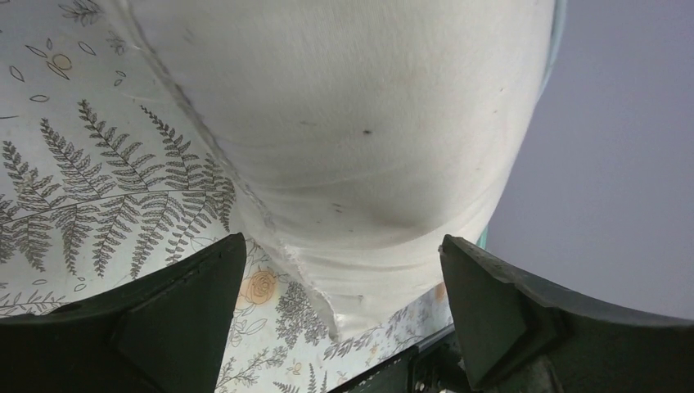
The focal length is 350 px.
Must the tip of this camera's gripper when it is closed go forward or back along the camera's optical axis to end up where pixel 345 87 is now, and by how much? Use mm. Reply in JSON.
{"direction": "back", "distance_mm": 33}

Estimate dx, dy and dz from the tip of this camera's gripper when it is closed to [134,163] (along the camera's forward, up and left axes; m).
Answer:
(0.051, 0.040, 0.121)

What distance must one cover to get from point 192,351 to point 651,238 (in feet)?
2.690

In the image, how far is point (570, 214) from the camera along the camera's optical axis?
0.726m

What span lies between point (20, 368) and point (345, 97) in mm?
101

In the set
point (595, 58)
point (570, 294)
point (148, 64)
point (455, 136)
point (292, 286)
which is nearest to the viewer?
point (570, 294)

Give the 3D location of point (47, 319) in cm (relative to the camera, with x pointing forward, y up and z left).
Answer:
(5.9, -2.0, 5.1)

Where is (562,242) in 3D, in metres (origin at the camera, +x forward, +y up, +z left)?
(0.732, -0.089, -0.449)

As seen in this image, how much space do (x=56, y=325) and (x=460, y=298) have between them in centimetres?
11.1

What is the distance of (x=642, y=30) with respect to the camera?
667 millimetres

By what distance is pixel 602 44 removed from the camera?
2.303 feet

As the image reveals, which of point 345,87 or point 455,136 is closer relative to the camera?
point 345,87

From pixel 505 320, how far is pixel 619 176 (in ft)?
2.526

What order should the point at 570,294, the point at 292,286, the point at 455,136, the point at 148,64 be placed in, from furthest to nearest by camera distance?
the point at 292,286, the point at 148,64, the point at 455,136, the point at 570,294

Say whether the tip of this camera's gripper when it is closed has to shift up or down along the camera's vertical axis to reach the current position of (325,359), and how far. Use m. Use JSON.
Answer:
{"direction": "down", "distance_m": 0.137}

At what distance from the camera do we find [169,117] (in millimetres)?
215

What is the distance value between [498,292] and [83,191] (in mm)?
200

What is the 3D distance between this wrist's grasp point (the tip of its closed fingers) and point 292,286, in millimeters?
170

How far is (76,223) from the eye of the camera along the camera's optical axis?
7.03 inches

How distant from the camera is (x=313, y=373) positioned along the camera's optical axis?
12.94 inches

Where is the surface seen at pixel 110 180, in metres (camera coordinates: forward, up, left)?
(0.190, 0.011, 0.130)

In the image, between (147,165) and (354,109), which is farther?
(147,165)

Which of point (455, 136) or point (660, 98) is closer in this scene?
point (455, 136)

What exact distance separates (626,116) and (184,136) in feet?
2.617

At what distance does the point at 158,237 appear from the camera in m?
0.212

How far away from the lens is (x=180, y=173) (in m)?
0.221

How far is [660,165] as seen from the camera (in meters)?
0.645
